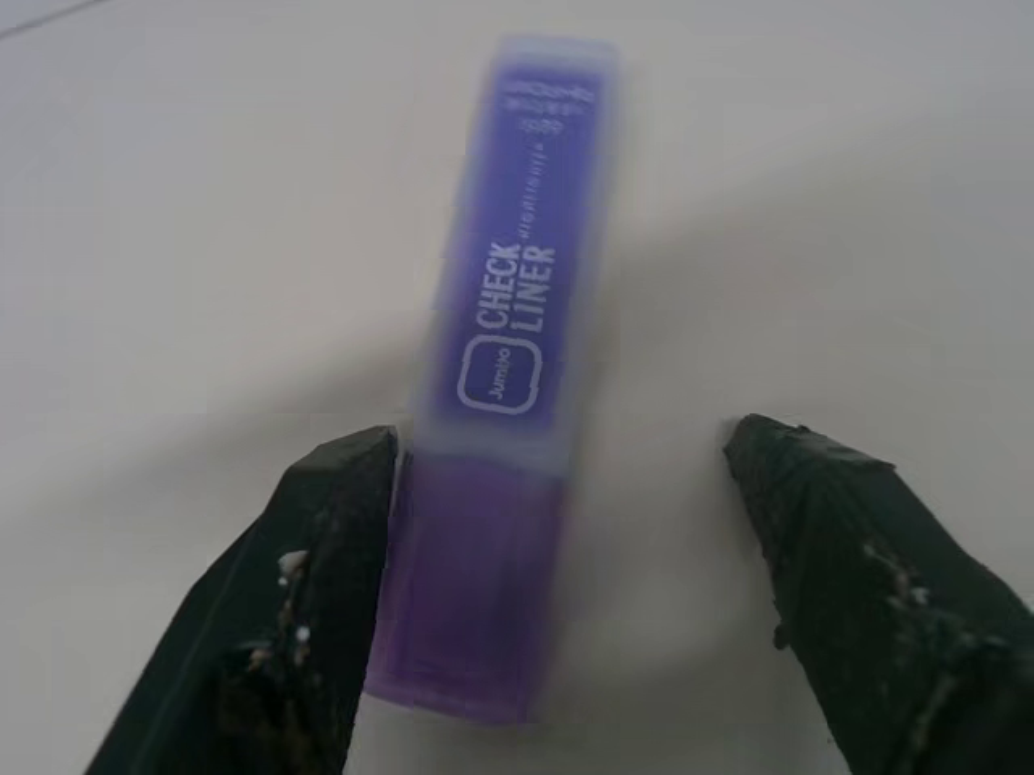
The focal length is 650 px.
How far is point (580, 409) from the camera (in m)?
0.113
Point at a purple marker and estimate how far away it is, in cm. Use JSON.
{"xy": [461, 638], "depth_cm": 9.6}
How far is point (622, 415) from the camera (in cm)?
11.2
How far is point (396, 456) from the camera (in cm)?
10.3
